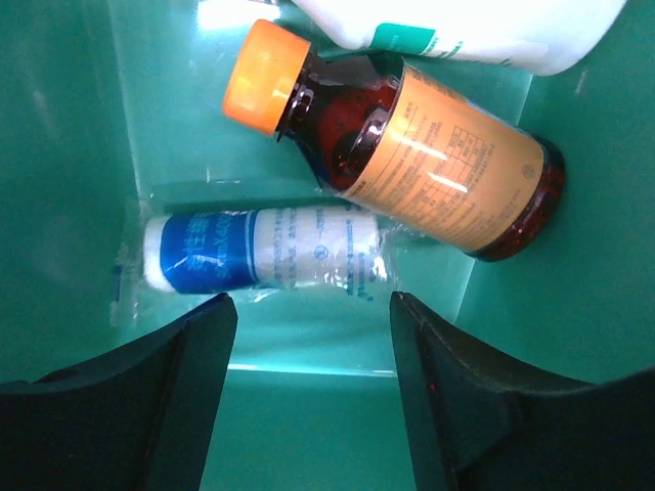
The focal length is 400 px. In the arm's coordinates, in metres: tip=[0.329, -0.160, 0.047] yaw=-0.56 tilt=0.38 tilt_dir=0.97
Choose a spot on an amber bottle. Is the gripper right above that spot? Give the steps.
Amber bottle: pixel (399, 145)
Spot straight below the gripper: (312, 260)
Gap right in the picture ≈ 0.025 m
Gap up in the picture ≈ 0.062 m
Picture right, in the arm's axes = (cos(yaw), sin(yaw)) = (cos(-0.56), sin(-0.56)) = (0.847, -0.531)
Picture up, in the arm's axes = (-sin(yaw), cos(yaw)) = (0.531, 0.847)
Move = gap right * picture right + gap up * picture up = 0.025 * (0.847, -0.531) + 0.062 * (0.531, 0.847) = (0.054, 0.039) m
New position = tip + move = (0.329, -0.160) + (0.054, 0.039) = (0.383, -0.121) m
Distance to move = sqrt(0.054^2 + 0.039^2) = 0.067 m
Lined up (within 0.02 m)? 0.067 >= 0.02, so no
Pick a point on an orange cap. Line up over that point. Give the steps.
Orange cap: pixel (273, 53)
Spot straight below the gripper: (312, 260)
Gap right in the picture ≈ -0.007 m
Gap up in the picture ≈ 0.083 m
Picture right, in the arm's axes = (cos(yaw), sin(yaw)) = (cos(-0.56), sin(-0.56)) = (0.847, -0.531)
Picture up, in the arm's axes = (-sin(yaw), cos(yaw)) = (0.531, 0.847)
Move = gap right * picture right + gap up * picture up = -0.007 * (0.847, -0.531) + 0.083 * (0.531, 0.847) = (0.038, 0.074) m
New position = tip + move = (0.329, -0.160) + (0.038, 0.074) = (0.367, -0.086) m
Distance to move = sqrt(0.038^2 + 0.074^2) = 0.083 m
Lined up before moving (within 0.02 m)? 0.083 >= 0.02, so no
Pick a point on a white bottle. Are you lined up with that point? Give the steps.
White bottle: pixel (542, 36)
Spot straight below the gripper: (312, 260)
Gap right in the picture ≈ 0.058 m
Gap up in the picture ≈ 0.087 m
Picture right, in the arm's axes = (cos(yaw), sin(yaw)) = (cos(-0.56), sin(-0.56)) = (0.847, -0.531)
Picture up, in the arm's axes = (-sin(yaw), cos(yaw)) = (0.531, 0.847)
Move = gap right * picture right + gap up * picture up = 0.058 * (0.847, -0.531) + 0.087 * (0.531, 0.847) = (0.095, 0.043) m
New position = tip + move = (0.329, -0.160) + (0.095, 0.043) = (0.424, -0.117) m
Distance to move = sqrt(0.095^2 + 0.043^2) = 0.104 m
Lined up (within 0.02 m)? 0.104 >= 0.02, so no
